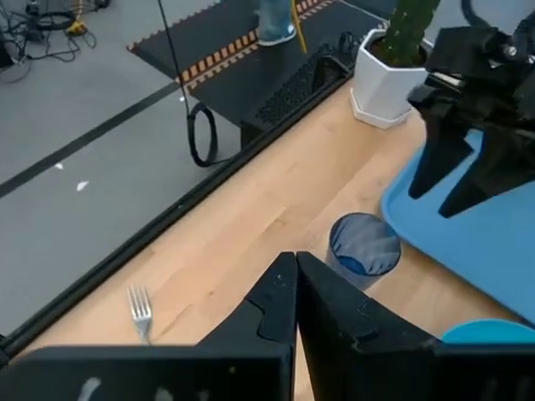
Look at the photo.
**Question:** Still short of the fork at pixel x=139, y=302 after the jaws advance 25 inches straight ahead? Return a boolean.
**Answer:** false

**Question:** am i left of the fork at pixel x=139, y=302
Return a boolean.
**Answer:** false

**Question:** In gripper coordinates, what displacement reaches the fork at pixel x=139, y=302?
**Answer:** 7.4 inches to the left, 9.5 inches down, 12.6 inches forward

